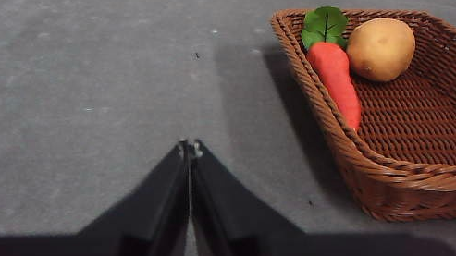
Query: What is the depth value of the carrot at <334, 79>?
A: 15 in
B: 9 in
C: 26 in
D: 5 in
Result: A
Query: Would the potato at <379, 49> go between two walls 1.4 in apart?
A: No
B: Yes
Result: A
